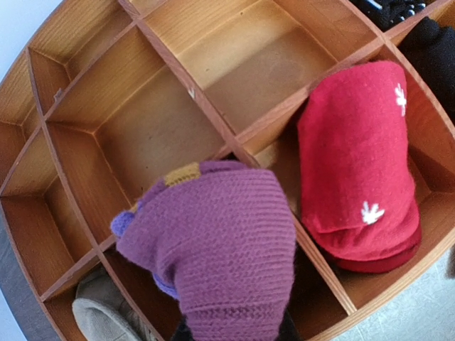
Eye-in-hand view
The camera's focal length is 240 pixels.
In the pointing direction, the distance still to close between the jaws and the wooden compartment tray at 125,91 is 8.8 centimetres.
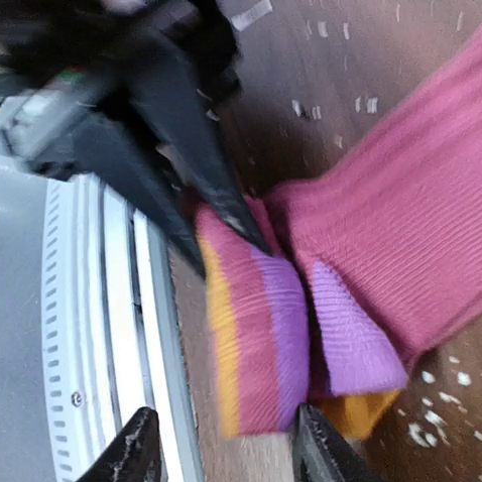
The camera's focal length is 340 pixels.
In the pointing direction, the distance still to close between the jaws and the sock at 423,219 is 3.6 centimetres.
